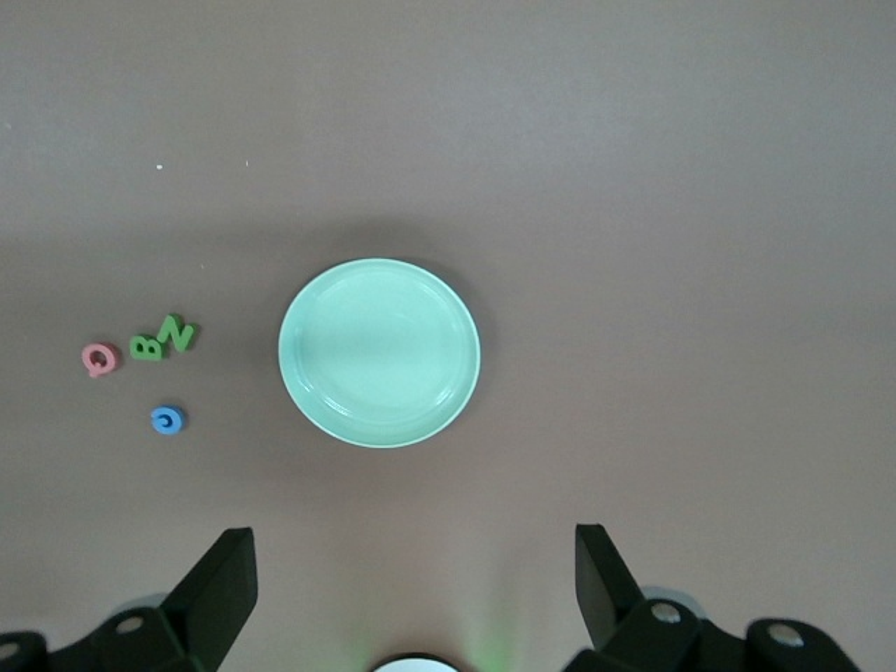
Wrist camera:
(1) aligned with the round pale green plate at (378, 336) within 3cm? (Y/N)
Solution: N
